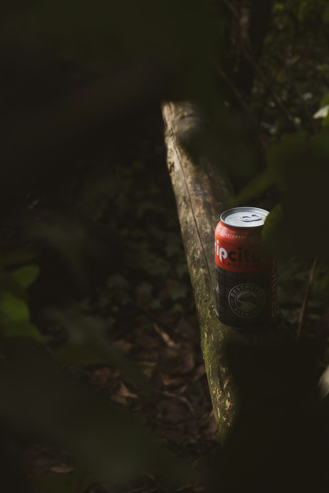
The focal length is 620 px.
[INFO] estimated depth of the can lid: 65.5cm
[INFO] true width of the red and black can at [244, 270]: 6.2cm
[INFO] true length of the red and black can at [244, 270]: 12.5cm
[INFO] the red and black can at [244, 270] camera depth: 64.1cm
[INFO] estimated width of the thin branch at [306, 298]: 0.5cm
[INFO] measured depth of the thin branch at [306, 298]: 69.3cm
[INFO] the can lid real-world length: 4.8cm
